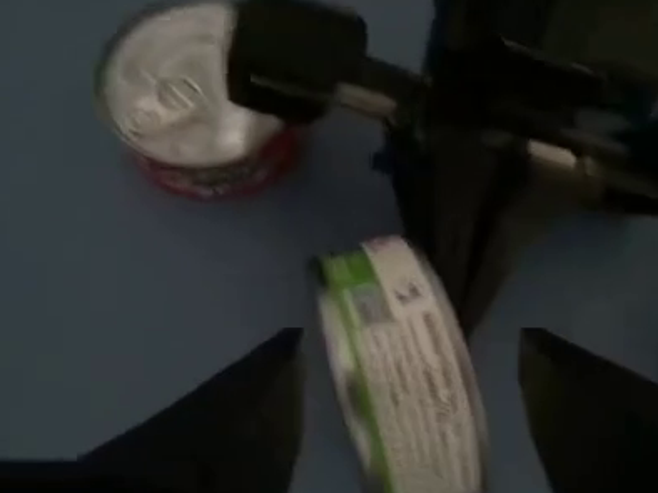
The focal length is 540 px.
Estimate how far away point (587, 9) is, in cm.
12.4
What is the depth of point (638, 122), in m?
0.204
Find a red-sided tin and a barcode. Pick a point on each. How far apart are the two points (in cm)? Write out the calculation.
Red-sided tin: at (214, 147), depth ~ 21.5 cm
Barcode: at (366, 294), depth ~ 12.9 cm
Gap across the image ~ 7.9 cm
Depth gap = 21.5 - 12.9 = 8.6 cm
Total distance = sqrt(gap across the image**2 + depth gap**2) = sqrt(7.9**2 + 8.6**2) = 11.7 cm
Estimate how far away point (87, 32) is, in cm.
26.5
